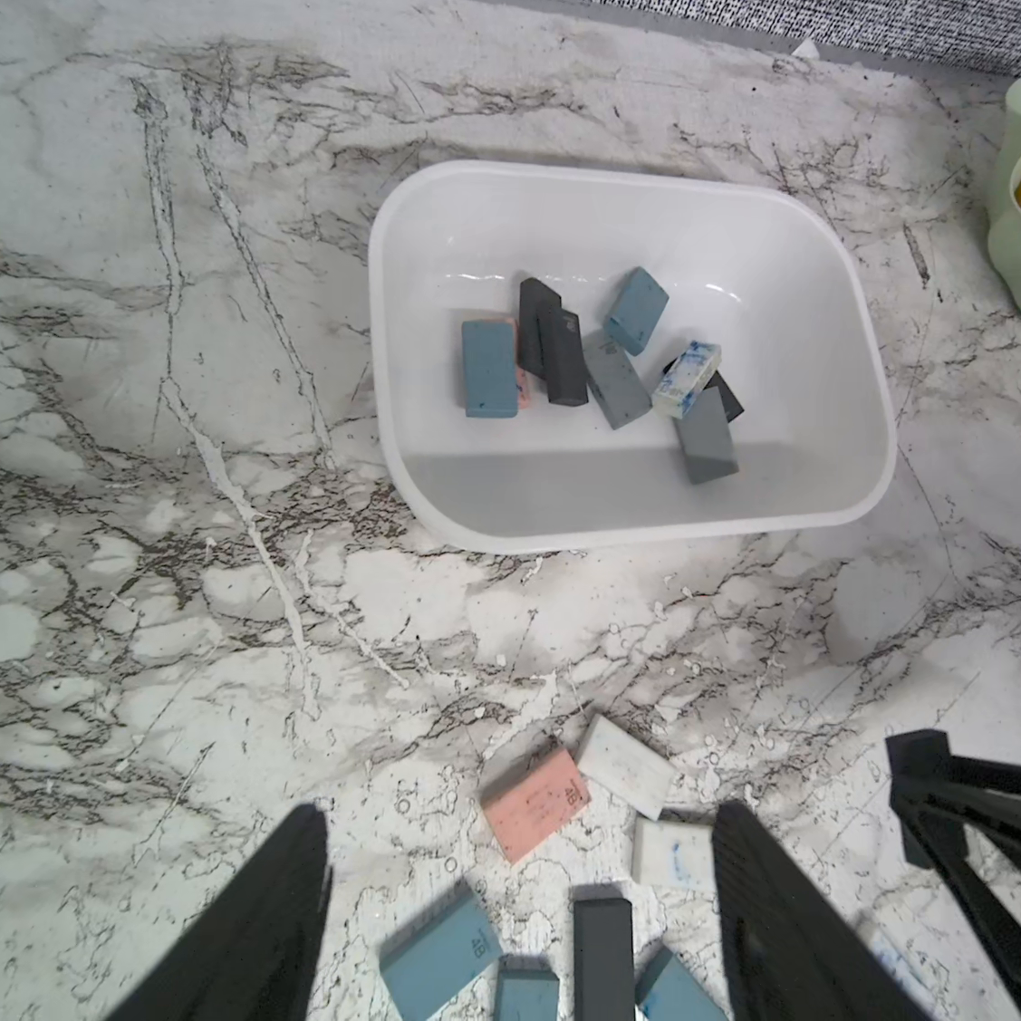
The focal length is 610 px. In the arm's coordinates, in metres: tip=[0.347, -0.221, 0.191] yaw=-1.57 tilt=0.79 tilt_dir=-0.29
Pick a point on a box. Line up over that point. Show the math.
Box: at (561, 537)
Spot straight below the gripper: (395, 731)
Gap right in the image ≈ 0.052 m
Gap up in the image ≈ 0.068 m
Image right, in the arm's axes = (cos(yaw), sin(yaw)) = (cos(-1.57), sin(-1.57)) = (0.001, -1.000)
Image up, in the arm's axes = (-sin(yaw), cos(yaw)) = (1.000, 0.001)
Move = gap right × image right + gap up × image up = 0.052 × (0.001, -1.000) + 0.068 × (1.000, 0.001) = (0.068, -0.052) m
Goal = tip + move = (0.347, -0.221) + (0.068, -0.052) = (0.415, -0.273) m
Distance to move = √(0.068² + (-0.052)²) = 0.086 m
Lined up before moving (within 0.02 m)? 0.086 ≥ 0.02, so no
